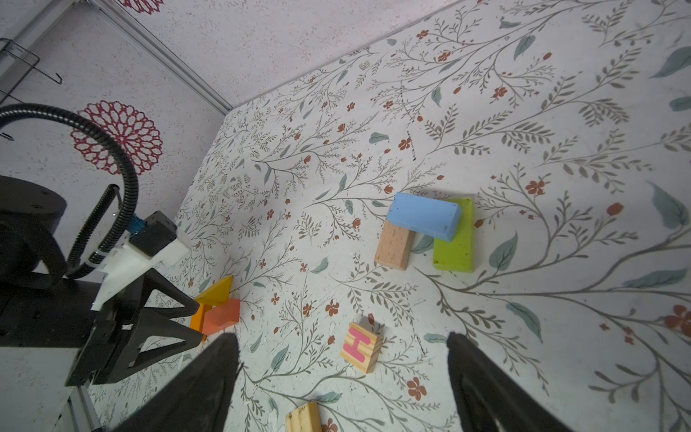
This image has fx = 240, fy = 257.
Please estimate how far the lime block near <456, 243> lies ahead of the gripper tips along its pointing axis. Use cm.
10.8 cm

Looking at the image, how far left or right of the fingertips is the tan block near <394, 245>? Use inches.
Right 2.1 in

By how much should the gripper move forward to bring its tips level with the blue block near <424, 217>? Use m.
0.126 m

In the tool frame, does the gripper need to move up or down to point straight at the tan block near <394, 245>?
Down

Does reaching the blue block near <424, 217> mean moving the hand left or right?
Right

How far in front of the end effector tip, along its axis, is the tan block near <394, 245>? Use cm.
13.5 cm

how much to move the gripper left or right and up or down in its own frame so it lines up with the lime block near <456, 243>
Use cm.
Right 9.8 cm / down 2.8 cm

